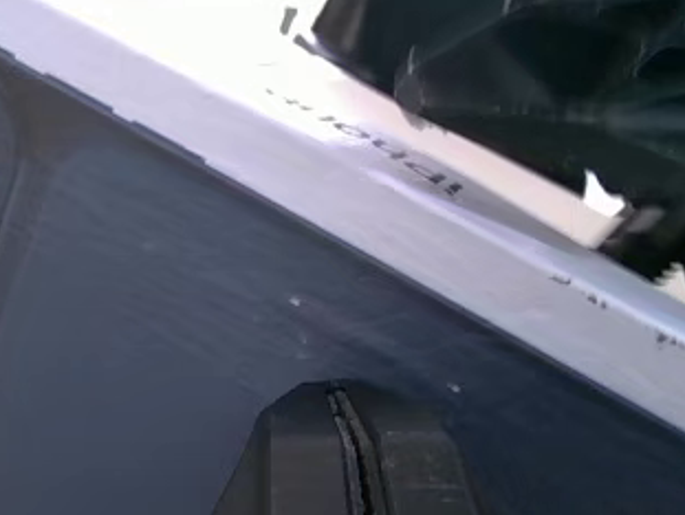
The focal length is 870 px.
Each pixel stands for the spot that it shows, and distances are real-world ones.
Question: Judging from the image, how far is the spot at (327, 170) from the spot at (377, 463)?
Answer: 4.2 centimeters

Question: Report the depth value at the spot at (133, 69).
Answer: 10.9 centimeters

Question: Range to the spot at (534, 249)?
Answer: 10.4 centimeters

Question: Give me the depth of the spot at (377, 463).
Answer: 7.3 centimeters

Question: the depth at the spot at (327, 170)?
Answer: 10.4 centimeters

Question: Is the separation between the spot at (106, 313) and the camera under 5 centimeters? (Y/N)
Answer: N

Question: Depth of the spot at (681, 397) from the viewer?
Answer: 9.8 centimeters

